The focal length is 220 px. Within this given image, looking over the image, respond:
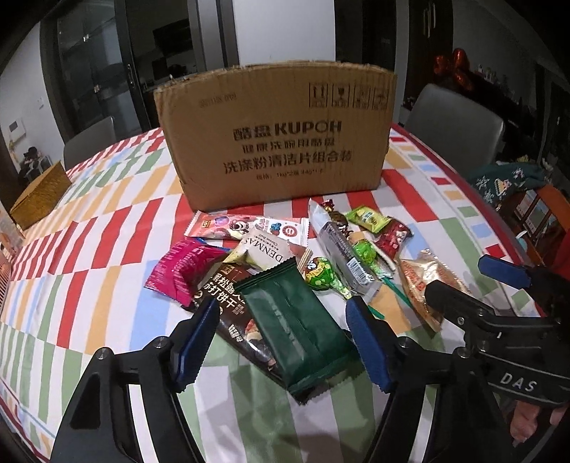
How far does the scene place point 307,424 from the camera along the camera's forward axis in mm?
109

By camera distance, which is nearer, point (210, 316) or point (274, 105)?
point (210, 316)

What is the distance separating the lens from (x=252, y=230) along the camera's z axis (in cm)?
18.7

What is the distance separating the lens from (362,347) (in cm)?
8.7

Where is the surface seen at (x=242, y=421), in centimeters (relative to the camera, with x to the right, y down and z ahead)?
(-2.8, 12.4, 11.2)

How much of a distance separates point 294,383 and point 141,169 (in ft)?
1.490

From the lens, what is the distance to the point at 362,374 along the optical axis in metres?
0.129

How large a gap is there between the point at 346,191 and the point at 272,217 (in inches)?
3.87

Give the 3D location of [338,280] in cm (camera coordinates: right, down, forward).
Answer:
(4.5, 3.0, 17.1)

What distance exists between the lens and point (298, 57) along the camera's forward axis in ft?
3.218

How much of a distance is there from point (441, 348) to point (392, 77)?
24.8 cm

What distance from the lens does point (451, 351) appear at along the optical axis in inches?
4.95

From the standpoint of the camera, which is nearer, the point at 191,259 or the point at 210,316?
the point at 210,316

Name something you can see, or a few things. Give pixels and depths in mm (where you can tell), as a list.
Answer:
- black biscuit packet (228, 296): 162 mm
- tall cardboard box (274, 135): 188 mm
- gold box (39, 199)
- pink packet (182, 271): 164 mm
- checked tablecloth (107, 249): 225 mm
- dark green packet (296, 321): 137 mm

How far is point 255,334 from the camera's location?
5.56 inches

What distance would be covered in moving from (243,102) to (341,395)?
24.1 cm

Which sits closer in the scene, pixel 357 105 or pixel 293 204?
pixel 357 105

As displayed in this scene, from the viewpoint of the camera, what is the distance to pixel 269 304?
5.74 inches
